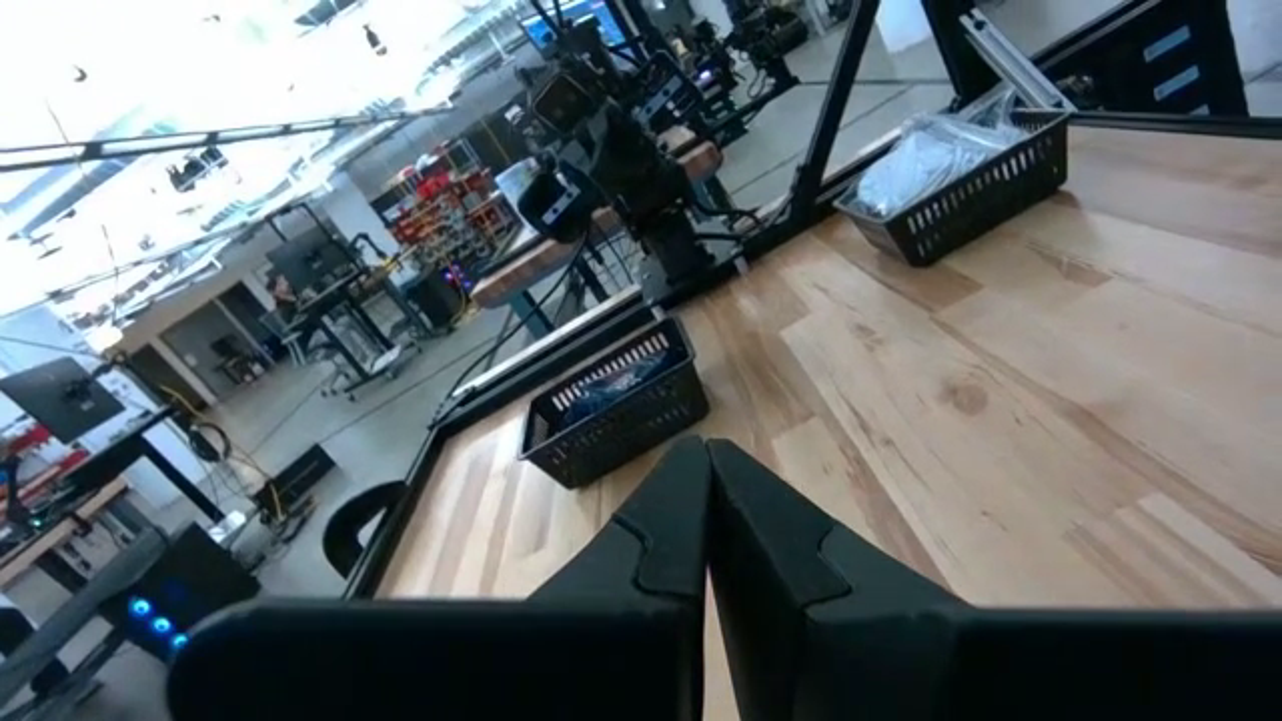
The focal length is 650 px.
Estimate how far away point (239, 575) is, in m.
3.400
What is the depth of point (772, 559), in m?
0.067
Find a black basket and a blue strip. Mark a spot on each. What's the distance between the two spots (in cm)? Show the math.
Black basket: at (585, 447), depth ~ 49.1 cm
Blue strip: at (1176, 39), depth ~ 66.2 cm
Gap across the image ~ 71.5 cm
Depth gap = 66.2 - 49.1 = 17.1 cm
Distance = sqrt(gap across the image**2 + depth gap**2) = sqrt(71.5**2 + 17.1**2) = 73.5 cm
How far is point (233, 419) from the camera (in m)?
5.212
